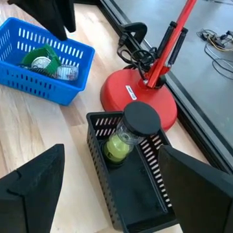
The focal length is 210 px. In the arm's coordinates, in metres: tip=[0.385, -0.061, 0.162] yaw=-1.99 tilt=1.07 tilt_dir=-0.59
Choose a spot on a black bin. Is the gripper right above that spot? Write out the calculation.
Black bin: pixel (134, 195)
Going straight down, the gripper lands at: (56, 227)
Gap right in the picture ≈ 0.104 m
Gap up in the picture ≈ 0.047 m
Picture right, in the arm's axes = (cos(yaw), sin(yaw)) = (cos(-1.99), sin(-1.99)) = (-0.407, -0.913)
Picture up, in the arm's axes = (-sin(yaw), cos(yaw)) = (0.913, -0.407)
Move = gap right · picture right + gap up · picture up = 0.104 · (-0.407, -0.913) + 0.047 · (0.913, -0.407) = (0.001, -0.114) m
Target = tip + move = (0.385, -0.061) + (0.001, -0.114) = (0.386, -0.175) m
Distance to move = √(0.001² + (-0.114)²) = 0.114 m
Lined up (within 0.02 m)? 0.114 ≥ 0.02, so no
